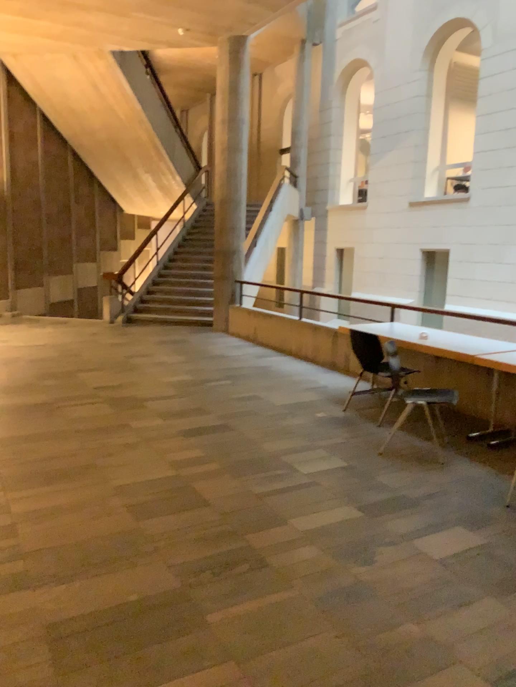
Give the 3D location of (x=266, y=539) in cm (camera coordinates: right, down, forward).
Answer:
(4, 105, 299)

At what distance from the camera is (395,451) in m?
4.33

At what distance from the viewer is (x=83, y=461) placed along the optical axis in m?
3.94

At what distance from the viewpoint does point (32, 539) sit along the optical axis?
2916mm

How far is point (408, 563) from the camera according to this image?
9.18 ft

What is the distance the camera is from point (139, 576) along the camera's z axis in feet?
8.63

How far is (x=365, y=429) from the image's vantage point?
482 cm

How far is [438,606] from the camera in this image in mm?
2473

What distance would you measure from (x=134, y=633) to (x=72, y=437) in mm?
2375

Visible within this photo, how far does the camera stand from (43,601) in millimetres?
2432

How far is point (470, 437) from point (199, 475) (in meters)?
2.32

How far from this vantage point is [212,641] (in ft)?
7.27

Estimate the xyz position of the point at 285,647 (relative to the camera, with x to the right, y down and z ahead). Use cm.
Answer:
(10, 119, 220)

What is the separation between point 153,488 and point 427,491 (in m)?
1.76

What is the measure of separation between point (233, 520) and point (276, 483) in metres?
0.59

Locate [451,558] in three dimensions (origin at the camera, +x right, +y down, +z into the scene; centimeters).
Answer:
(97, 110, 285)
